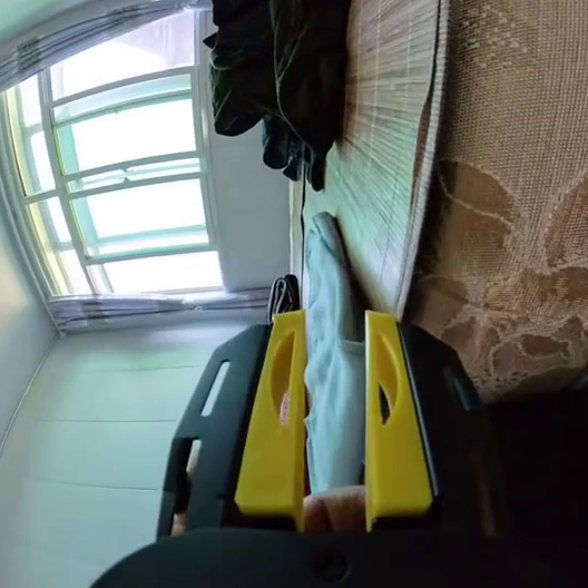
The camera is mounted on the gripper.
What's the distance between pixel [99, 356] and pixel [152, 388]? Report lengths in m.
0.76 m
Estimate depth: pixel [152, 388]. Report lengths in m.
2.30 m
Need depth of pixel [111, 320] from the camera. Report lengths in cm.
277 cm
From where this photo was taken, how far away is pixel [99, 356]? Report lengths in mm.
2587 mm
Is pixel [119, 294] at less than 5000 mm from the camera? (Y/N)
Y
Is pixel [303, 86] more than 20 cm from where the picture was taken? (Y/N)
Y
